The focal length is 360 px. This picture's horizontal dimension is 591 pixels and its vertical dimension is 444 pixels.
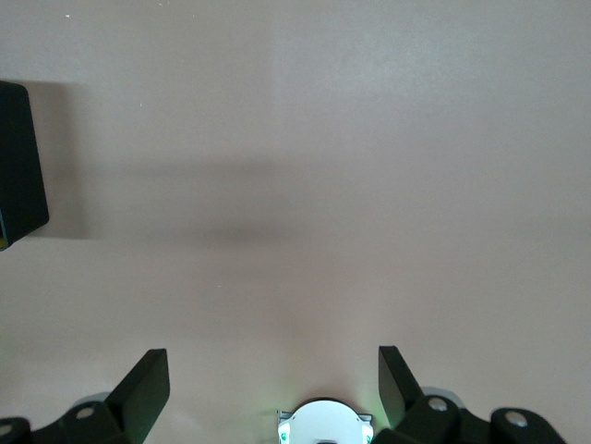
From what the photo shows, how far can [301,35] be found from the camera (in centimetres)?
50.4

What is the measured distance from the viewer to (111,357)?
2.283 feet

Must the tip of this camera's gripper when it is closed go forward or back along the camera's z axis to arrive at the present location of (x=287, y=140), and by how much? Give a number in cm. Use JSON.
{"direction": "forward", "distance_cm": 38.6}

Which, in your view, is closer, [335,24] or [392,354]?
[392,354]

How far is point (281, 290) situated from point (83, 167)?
0.39 m

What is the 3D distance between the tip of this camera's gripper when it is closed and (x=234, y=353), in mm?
559

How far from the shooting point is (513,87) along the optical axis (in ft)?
1.68

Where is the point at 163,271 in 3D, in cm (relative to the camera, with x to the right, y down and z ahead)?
(-23.7, 8.5, 63.1)

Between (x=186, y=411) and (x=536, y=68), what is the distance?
2.826ft

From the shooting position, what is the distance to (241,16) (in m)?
0.50

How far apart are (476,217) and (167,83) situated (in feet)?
1.72

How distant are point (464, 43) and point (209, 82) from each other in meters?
0.37

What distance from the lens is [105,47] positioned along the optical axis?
0.52 metres

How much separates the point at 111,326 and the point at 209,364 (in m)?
0.20

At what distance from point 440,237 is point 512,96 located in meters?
0.23

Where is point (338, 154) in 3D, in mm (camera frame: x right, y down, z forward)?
(63, -107, 553)

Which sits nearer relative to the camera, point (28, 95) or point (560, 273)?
point (28, 95)

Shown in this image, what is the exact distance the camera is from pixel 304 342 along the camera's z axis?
0.66 meters

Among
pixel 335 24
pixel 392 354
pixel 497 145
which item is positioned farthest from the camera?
pixel 497 145

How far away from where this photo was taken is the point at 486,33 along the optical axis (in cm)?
49.2

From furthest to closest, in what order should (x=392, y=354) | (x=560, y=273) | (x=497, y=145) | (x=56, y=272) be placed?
1. (x=56, y=272)
2. (x=560, y=273)
3. (x=497, y=145)
4. (x=392, y=354)

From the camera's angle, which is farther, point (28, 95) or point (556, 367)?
point (556, 367)

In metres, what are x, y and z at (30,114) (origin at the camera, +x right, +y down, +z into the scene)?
(-0.415, -0.169, 0.548)

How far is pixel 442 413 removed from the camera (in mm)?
100

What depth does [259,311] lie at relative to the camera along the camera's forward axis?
2.120 ft

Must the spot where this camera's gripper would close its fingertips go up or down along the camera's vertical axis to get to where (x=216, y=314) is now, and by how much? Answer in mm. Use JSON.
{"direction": "down", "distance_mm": 106}

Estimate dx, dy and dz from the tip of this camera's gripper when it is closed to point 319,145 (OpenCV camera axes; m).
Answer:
(0.043, -0.179, 0.387)
